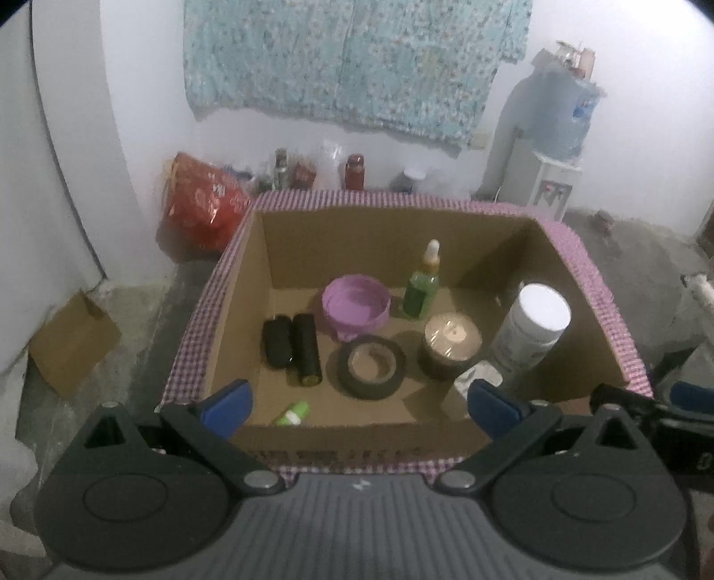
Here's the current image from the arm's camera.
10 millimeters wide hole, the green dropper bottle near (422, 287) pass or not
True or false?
False.
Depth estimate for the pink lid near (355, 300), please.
~382 millimeters.
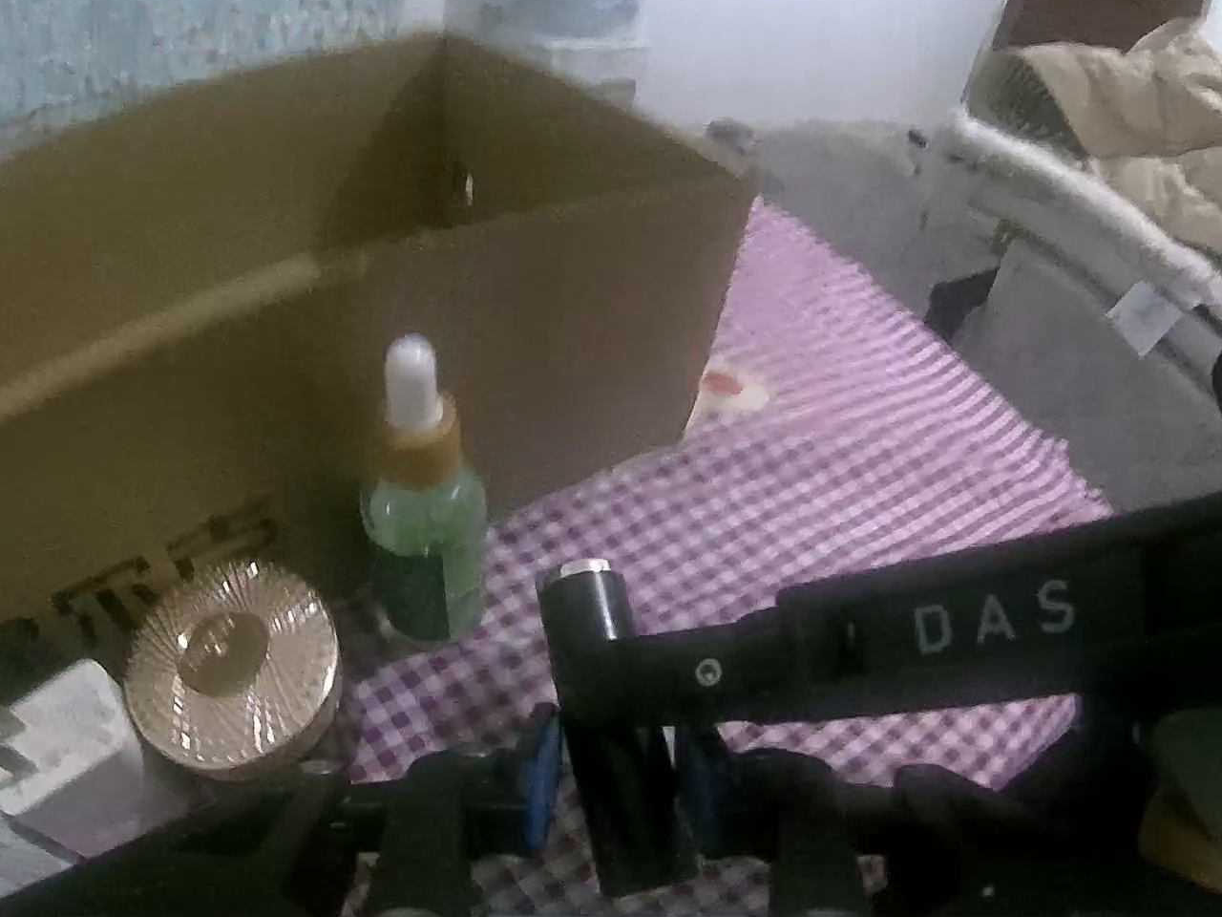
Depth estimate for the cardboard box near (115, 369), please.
~115 millimeters.
